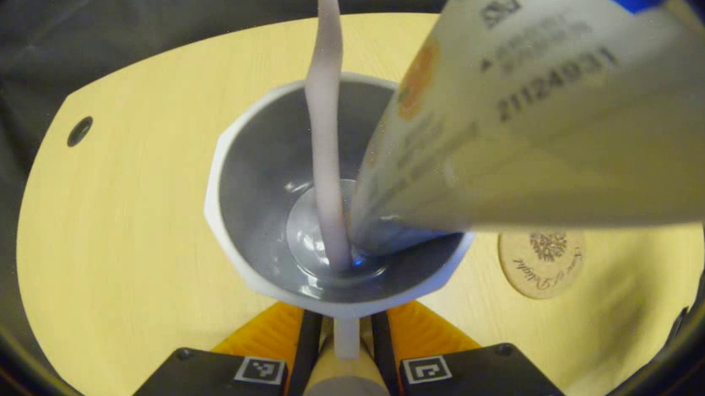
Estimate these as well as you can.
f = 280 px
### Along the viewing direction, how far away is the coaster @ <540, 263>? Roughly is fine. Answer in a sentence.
It's roughly 166mm from the lens.

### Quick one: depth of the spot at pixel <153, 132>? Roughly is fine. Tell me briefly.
About 217mm.

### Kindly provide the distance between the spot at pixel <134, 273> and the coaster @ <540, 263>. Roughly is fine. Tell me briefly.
About 318mm, straight-line.

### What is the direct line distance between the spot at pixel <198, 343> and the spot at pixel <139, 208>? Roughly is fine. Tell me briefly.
Straight line: 137mm.

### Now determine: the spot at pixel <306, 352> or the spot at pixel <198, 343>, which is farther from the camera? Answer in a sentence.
The spot at pixel <198, 343>, it's more distant.

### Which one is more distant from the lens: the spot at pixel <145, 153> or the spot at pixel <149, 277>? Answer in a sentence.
The spot at pixel <145, 153> is farther.

